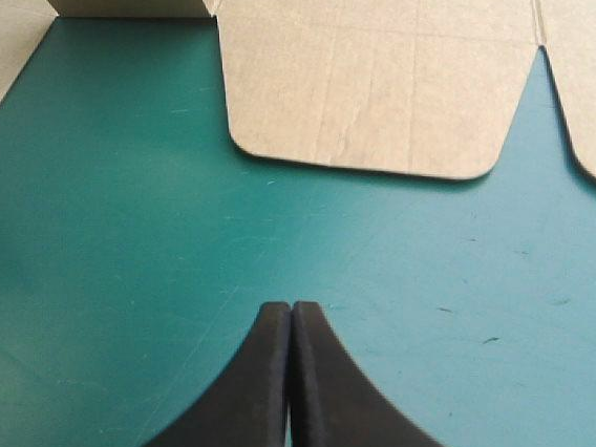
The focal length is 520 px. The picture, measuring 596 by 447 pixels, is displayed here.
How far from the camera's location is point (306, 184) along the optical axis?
236 millimetres

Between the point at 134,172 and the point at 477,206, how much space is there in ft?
0.511

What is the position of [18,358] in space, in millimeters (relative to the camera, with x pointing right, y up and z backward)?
(-106, -51, -197)

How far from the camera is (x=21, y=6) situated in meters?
0.307

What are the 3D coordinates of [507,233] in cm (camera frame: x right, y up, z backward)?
(8.7, -0.4, -22.0)

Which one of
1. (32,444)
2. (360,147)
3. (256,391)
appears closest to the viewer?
(256,391)

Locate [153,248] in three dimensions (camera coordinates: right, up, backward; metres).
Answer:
(-0.062, -0.010, -0.220)

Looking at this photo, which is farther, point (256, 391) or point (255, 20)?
point (255, 20)

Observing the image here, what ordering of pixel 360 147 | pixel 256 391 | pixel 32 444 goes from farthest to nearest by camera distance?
pixel 360 147, pixel 32 444, pixel 256 391

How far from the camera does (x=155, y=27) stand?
11.59 inches

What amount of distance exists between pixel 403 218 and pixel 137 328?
118 mm

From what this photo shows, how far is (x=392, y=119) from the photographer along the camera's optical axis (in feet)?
0.830

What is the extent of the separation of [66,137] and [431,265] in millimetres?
183

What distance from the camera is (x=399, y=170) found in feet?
0.772

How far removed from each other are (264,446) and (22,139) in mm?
239

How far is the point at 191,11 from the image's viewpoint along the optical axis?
0.292 meters

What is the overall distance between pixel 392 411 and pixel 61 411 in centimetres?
15.2

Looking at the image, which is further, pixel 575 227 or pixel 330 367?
pixel 575 227

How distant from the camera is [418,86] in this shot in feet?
0.868

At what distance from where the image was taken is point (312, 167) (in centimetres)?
24.0

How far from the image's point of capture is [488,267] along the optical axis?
0.695 ft

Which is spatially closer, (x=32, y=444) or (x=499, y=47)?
(x=32, y=444)

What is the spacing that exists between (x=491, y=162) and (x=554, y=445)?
117 millimetres
